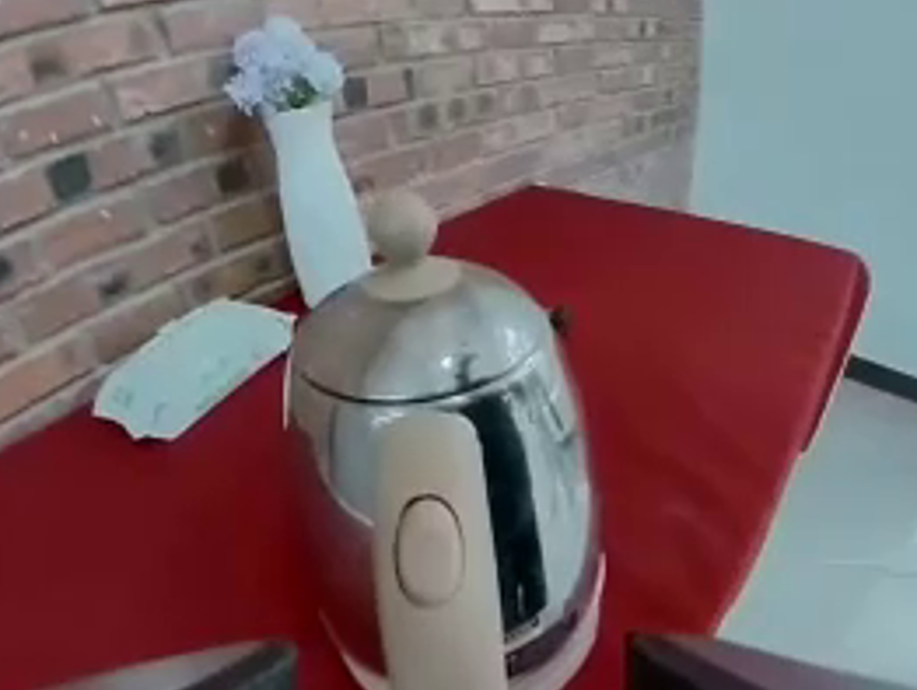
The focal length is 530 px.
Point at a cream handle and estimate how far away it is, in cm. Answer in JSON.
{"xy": [442, 632], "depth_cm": 12.9}
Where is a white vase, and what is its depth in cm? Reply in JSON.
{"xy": [313, 183], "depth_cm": 56.5}
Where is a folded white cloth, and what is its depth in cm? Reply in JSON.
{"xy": [194, 362], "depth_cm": 48.7}
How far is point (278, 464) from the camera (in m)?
0.426
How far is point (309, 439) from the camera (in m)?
0.190
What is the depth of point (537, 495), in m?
0.193
